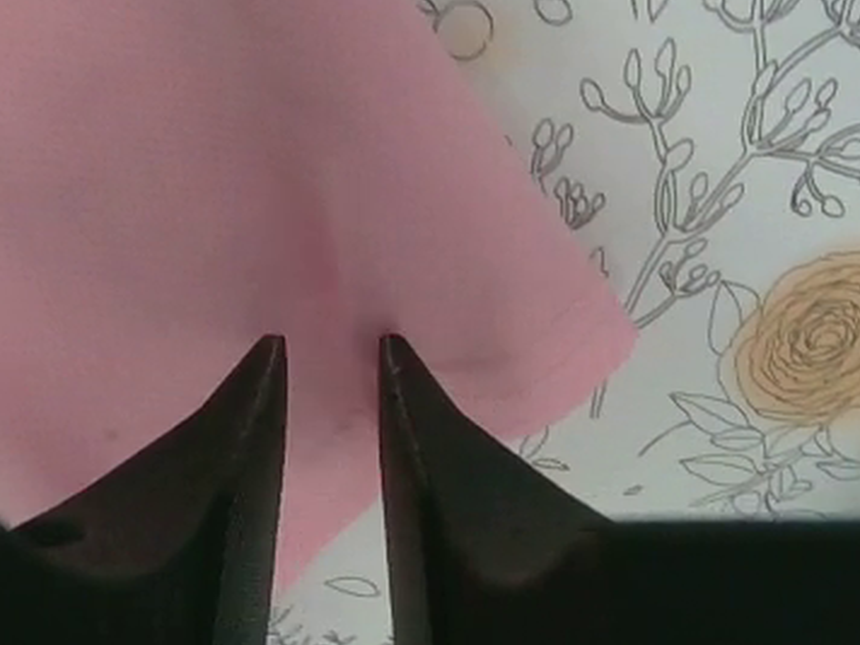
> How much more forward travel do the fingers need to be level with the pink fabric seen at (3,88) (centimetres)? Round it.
2 centimeters
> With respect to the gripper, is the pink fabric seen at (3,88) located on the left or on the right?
left
